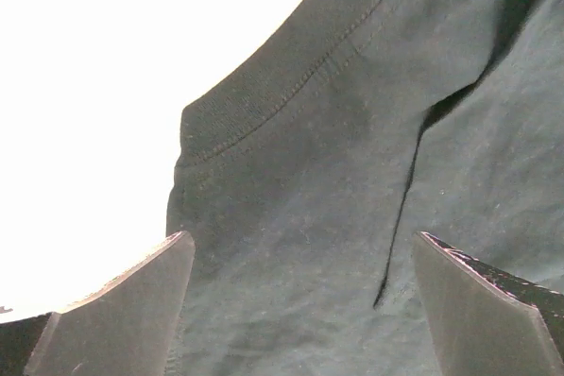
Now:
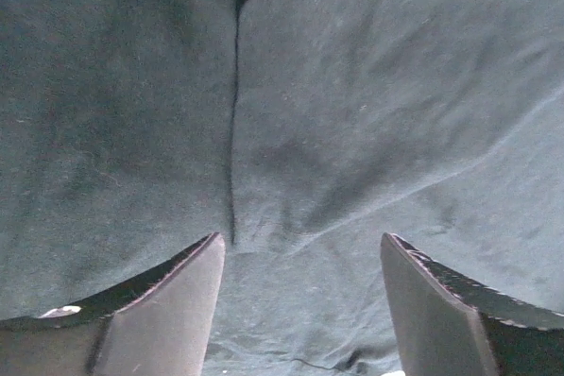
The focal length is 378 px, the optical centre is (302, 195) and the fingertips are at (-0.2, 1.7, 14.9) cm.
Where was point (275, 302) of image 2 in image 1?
[387, 373]
